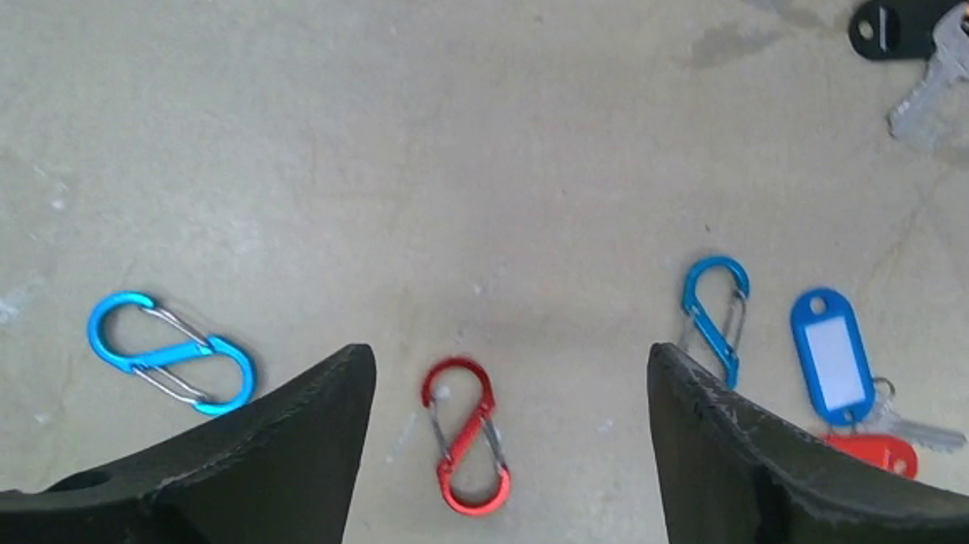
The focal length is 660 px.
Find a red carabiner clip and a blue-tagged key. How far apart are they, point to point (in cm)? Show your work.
Red carabiner clip: pixel (479, 420), depth ≈ 21.0 cm
Blue-tagged key: pixel (830, 348), depth ≈ 22.4 cm
Difference in the image plane ≈ 12.1 cm
Depth difference = 22.4 - 21.0 = 1.4 cm
Straight-line distance = sqrt(difference in the image plane^2 + depth difference^2) = sqrt(12.1^2 + 1.4^2) = 12.2 cm
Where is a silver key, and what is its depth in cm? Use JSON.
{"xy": [958, 59], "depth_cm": 23.1}
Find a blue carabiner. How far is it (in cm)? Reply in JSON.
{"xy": [155, 361], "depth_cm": 19.4}
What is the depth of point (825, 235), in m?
0.23
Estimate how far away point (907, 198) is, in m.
0.23
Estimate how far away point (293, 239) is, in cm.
20.4
